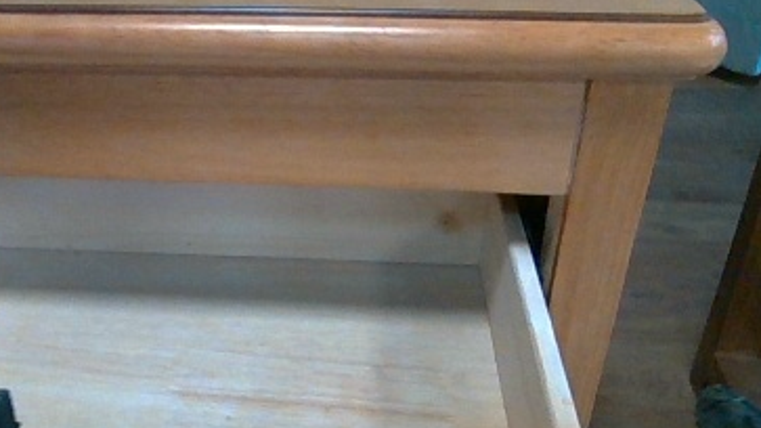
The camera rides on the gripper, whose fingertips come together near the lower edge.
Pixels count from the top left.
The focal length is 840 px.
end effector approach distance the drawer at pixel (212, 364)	284mm.
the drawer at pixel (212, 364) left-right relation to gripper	Left.
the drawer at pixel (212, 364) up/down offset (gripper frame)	227mm down.
